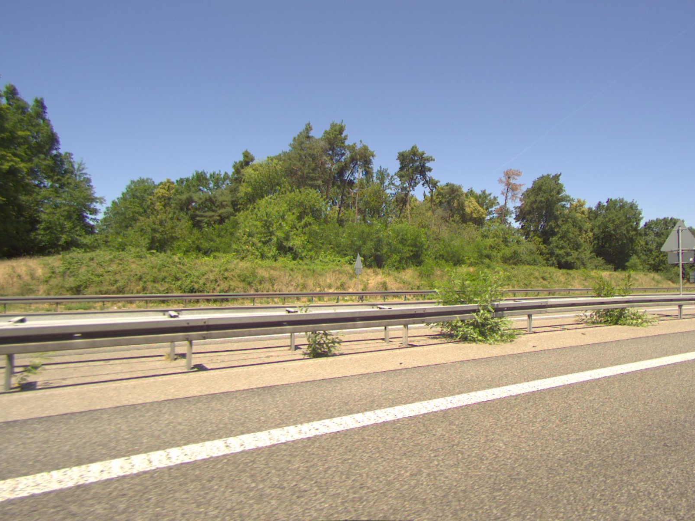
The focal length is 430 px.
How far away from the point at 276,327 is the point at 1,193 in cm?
3352

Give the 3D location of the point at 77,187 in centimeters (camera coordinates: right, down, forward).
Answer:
(-2297, -595, 3742)

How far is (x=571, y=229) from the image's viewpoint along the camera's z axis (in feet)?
242

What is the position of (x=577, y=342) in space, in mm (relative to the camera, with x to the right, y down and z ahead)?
(4458, 1518, 8088)

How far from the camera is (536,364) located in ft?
20.7

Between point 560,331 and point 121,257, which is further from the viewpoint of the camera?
point 121,257

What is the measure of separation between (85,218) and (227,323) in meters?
40.2

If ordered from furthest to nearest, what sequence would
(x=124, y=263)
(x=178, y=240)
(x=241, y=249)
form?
(x=178, y=240) → (x=241, y=249) → (x=124, y=263)

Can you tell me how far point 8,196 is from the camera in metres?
32.7

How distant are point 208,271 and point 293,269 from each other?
20.8ft

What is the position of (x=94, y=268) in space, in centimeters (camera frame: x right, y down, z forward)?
(-1486, 48, 2570)

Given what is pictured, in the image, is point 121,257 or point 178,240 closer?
point 121,257

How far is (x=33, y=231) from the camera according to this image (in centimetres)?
3799

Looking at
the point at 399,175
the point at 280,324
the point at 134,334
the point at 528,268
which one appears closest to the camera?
the point at 134,334

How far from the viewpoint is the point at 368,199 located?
6738 centimetres

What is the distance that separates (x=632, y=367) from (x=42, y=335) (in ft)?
26.0

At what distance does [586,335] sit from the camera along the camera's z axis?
352 inches

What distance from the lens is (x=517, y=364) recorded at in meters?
6.39

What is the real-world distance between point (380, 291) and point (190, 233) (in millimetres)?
19379

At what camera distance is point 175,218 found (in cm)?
3254

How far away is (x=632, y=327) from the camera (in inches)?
400

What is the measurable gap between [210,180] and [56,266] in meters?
47.7

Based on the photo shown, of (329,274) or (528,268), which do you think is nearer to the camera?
(329,274)
